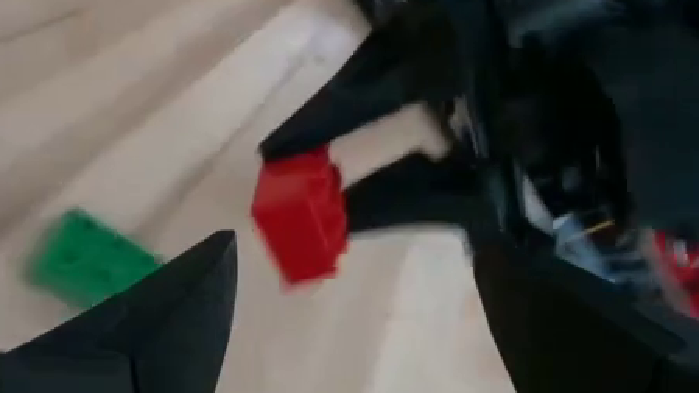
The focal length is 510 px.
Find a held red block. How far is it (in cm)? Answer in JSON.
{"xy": [301, 214], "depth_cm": 15.3}
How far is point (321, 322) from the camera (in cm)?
33.8
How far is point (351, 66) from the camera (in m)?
0.19
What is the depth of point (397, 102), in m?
0.17
